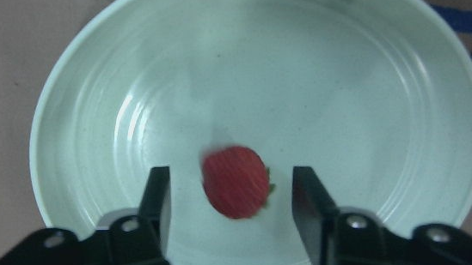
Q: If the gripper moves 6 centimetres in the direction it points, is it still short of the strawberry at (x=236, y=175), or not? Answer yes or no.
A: no
